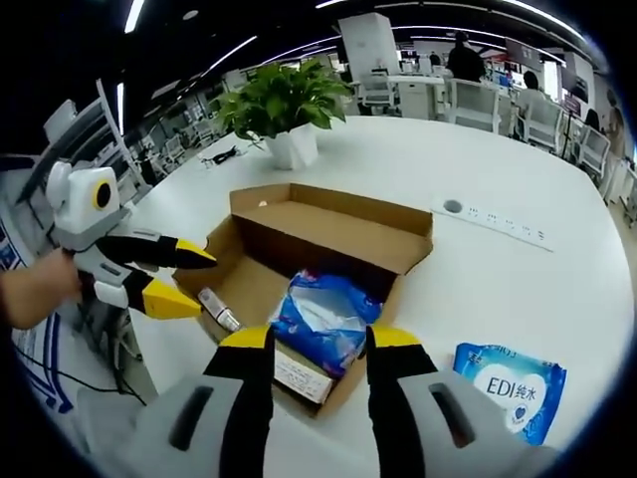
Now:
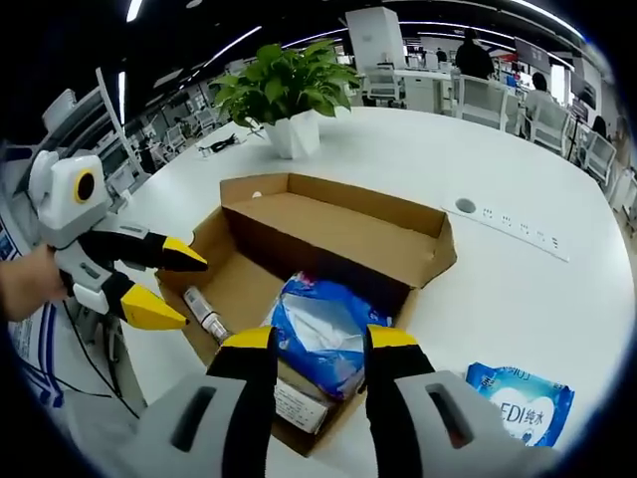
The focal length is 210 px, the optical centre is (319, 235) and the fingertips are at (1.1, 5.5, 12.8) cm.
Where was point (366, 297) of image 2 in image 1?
[362, 286]
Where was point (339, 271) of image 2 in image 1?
[338, 266]
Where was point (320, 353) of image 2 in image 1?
[324, 332]
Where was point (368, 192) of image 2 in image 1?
[363, 199]
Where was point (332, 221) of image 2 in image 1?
[331, 225]
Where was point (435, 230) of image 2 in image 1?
[423, 229]
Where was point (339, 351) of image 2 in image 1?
[340, 330]
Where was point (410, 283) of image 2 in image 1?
[396, 271]
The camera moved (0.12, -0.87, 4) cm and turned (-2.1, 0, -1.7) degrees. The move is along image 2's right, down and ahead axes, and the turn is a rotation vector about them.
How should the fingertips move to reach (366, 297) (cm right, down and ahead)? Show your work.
Match in image 1: (362, 286)
Lens distortion: small
With the camera's turn undone = (362, 286) rotated by (2.1, 0, 1.7) degrees = (360, 279)
Shift in y = 279 - 297 = -18 px
Pixels from centre = 279 - 235 = 44 px
Depth = (focal length · move down - pixels from centre · move ahead) / shift = (210 · (-0.87) - 44 · 4) / (-18) = (-182.7 - 176) / (-18) = -358.7 / (-18) = 19.9 cm
Right of the camera ≈ 4.7 cm
Down from the camera ≈ 6.2 cm
From the fingertips = (right, down, depth) - fingertips = (4.7, 6.2, 19.9) - (1.1, 5.5, 12.8) = (3.6, 0.7, 7.1) cm
Would the fingertips close on that exact spot? no
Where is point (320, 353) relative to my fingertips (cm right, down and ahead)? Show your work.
Match in image 1: (324, 332)
Lens distortion: too large to triangulate
Depth ≈ 15.7 cm
Right of the camera ≈ 0.1 cm
Down from the camera ≈ 9.9 cm
From the fingertips = (right, down, depth) - fingertips = (0.1, 9.9, 15.7) - (1.1, 5.5, 12.8) = (-1.0, 4.4, 2.9) cm
Would the fingertips close on that exact spot? no
